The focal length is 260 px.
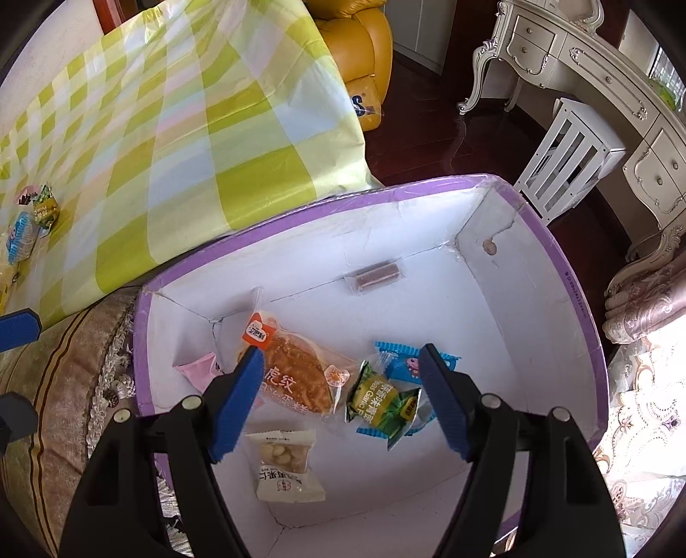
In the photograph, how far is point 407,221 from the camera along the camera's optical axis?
0.211 m

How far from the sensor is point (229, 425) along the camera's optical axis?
0.071 meters

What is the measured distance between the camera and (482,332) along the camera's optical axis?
247 mm

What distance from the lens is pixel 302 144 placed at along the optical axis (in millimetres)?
158

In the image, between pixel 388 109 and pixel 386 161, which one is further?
pixel 388 109

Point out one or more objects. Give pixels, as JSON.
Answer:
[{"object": "purple-rimmed white cardboard box", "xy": [575, 275]}]

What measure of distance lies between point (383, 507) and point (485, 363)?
17.8cm

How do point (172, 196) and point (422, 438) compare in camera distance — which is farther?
point (422, 438)

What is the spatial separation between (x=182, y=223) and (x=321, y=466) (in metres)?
0.226

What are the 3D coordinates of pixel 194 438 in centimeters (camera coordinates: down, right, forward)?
(4.3, -4.0, 5.5)

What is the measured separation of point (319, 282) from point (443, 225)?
13.4 cm

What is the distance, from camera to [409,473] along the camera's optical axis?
0.196 metres

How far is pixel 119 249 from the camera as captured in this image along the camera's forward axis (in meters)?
0.134

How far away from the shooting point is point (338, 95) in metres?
0.150

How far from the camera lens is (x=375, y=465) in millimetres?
199

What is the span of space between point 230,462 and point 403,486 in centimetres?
16.4

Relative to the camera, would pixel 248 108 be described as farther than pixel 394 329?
No

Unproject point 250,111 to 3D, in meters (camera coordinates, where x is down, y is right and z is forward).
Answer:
(-0.143, -0.077, 0.178)
